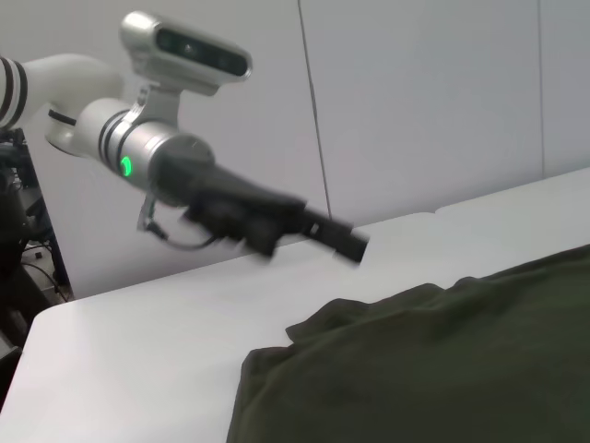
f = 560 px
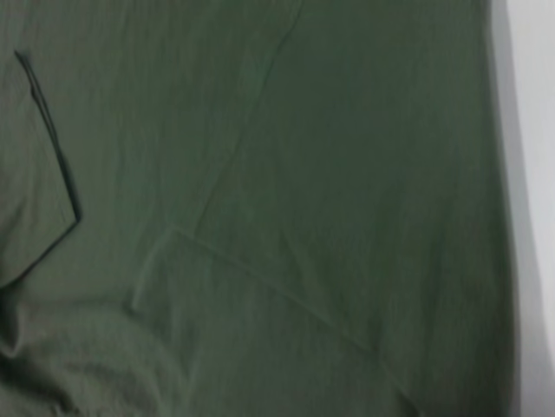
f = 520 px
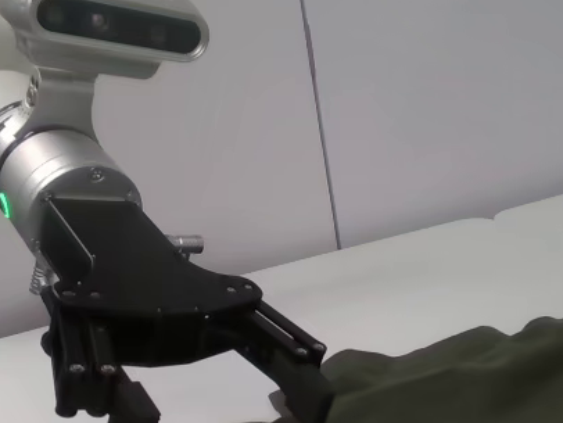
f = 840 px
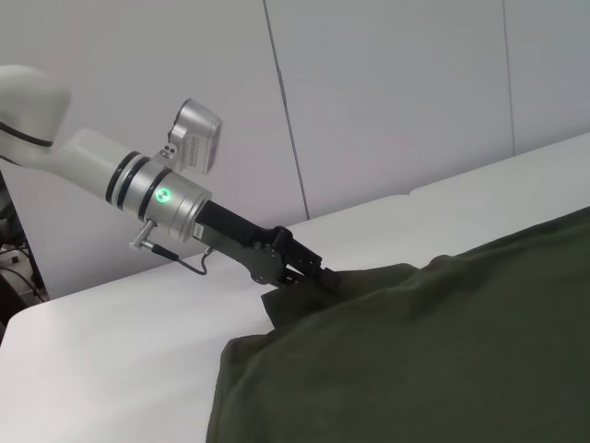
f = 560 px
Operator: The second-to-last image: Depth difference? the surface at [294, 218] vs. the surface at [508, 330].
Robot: around 24 centimetres
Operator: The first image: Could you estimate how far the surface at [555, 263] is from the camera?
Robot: around 63 centimetres
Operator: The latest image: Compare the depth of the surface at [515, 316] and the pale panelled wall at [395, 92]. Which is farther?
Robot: the pale panelled wall at [395, 92]
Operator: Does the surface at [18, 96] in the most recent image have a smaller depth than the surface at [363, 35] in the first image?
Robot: yes
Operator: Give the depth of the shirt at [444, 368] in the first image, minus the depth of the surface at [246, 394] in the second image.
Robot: 21 centimetres
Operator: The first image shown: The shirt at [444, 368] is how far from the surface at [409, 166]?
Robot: around 48 centimetres
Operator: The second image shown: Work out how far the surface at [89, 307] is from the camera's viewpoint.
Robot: around 35 centimetres
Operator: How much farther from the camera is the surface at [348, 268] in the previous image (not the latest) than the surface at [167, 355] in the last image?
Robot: 25 centimetres
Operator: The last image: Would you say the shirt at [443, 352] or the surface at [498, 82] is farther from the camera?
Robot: the surface at [498, 82]
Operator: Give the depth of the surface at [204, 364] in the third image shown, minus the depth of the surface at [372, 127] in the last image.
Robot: -21 centimetres
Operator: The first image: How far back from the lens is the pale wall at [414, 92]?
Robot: around 86 centimetres
